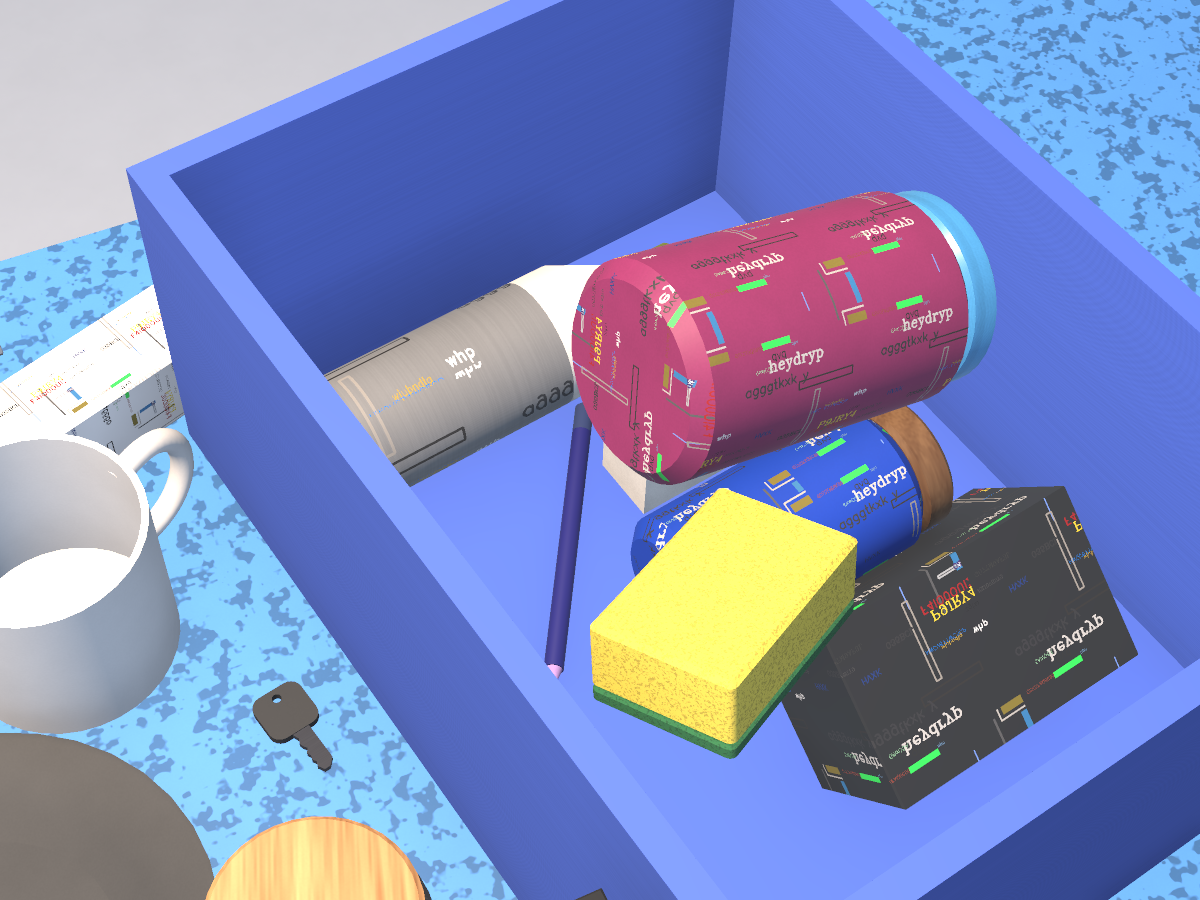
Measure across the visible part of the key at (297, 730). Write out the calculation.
True size ≈ 1.9 cm
Opposite edges: (280, 743), (318, 715)
Size in the image = sqrt((318 - 280)^2 + (743 - 715)^2) = 47 px
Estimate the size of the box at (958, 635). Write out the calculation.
True size ≈ 13.7 cm
Opposite edges: (800, 741), (1091, 547)
Size in the image = sqrt((1091 - 800)^2 + (741 - 547)^2) = 350 px
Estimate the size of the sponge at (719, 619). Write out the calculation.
True size ≈ 9.1 cm
Opposite edges: (640, 719), (801, 518)
Size in the image = sqrt((801 - 640)^2 + (719 - 518)^2) = 258 px
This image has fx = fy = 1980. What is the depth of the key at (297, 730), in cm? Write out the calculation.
Depth = focal length * true size / size in the image = 1980 * 1.9 / 47 = 80.0 cm
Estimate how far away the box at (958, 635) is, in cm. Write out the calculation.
Depth = focal length * true size / size in the image = 1980 * 13.7 / 350 = 77.5 cm
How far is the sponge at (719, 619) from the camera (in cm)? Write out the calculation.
Depth = focal length * true size / size in the image = 1980 * 9.1 / 258 = 69.8 cm
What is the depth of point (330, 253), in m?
0.85
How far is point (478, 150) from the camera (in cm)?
85.7
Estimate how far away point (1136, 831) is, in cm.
71.2
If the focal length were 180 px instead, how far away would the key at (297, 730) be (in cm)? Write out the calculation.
Depth = focal length * true size / size in the image = 180 * 1.9 / 47 = 7.3 cm
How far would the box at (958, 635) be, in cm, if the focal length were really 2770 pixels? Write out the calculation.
Depth = focal length * true size / size in the image = 2770 * 13.7 / 350 = 108.4 cm
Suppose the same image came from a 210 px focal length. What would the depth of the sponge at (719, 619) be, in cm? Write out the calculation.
Depth = focal length * true size / size in the image = 210 * 9.1 / 258 = 7.4 cm
